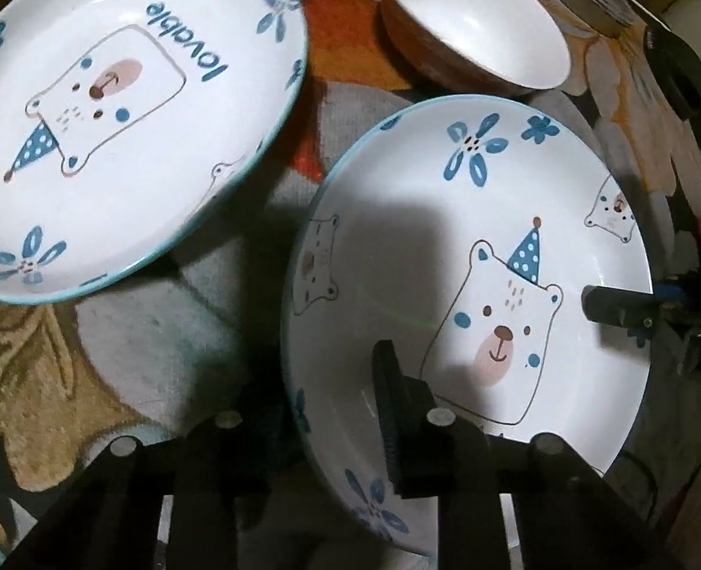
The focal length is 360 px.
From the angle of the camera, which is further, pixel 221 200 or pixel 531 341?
pixel 531 341

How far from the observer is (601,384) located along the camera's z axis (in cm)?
14.9

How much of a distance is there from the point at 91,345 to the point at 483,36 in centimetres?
24.5

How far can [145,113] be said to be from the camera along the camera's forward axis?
0.391 feet

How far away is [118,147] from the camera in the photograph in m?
0.115

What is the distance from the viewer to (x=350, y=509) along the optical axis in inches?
3.68

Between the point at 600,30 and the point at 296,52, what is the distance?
0.363m

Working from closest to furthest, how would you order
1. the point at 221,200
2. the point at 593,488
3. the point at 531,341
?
the point at 593,488 → the point at 221,200 → the point at 531,341

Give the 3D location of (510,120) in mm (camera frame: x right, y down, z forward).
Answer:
(68, -68, 129)

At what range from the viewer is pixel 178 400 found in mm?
120

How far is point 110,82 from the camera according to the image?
11.6 centimetres

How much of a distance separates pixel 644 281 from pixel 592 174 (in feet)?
0.208

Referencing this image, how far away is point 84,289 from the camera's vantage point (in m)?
0.083

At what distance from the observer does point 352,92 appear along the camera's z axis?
15.3 cm

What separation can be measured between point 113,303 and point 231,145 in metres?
0.077

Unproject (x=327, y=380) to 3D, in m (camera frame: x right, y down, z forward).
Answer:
(-0.008, 0.032, 0.115)

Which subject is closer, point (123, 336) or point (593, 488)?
point (593, 488)

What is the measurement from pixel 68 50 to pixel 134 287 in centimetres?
13.1

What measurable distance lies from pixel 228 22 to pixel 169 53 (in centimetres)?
3.1

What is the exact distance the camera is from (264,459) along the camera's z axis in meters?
0.074

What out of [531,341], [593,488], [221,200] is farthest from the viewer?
[531,341]

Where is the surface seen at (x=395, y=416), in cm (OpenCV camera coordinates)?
(1.1, 3.3, 8.5)
